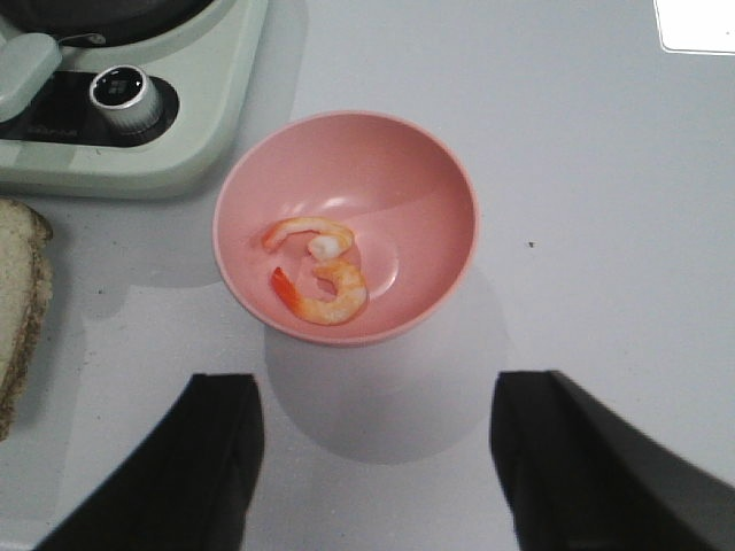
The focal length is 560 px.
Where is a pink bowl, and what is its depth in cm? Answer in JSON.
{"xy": [369, 171], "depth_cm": 33.7}
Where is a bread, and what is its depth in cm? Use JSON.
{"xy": [26, 232], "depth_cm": 31.7}
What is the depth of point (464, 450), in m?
0.292
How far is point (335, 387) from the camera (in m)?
0.309
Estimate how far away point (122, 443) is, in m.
0.302
